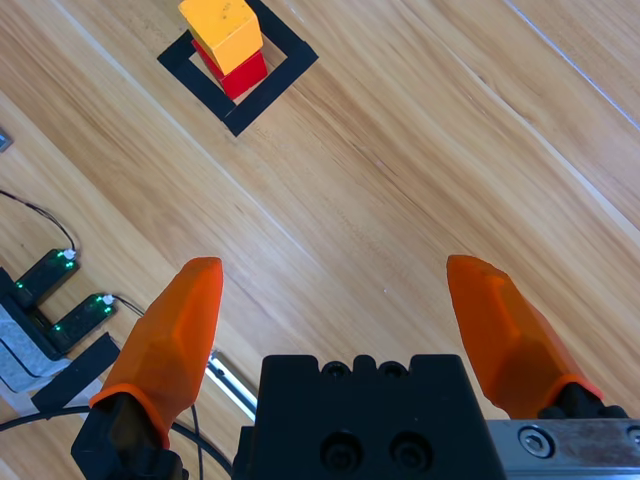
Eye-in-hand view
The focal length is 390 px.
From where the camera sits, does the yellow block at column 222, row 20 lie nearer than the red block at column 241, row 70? Yes.
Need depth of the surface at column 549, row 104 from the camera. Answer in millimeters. 343 millimeters.
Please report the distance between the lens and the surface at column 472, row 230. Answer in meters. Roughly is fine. 0.34 meters.
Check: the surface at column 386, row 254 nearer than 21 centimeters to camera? No.
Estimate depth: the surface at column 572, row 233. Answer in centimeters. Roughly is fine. 34 centimeters.
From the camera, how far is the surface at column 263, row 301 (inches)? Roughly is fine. 13 inches.
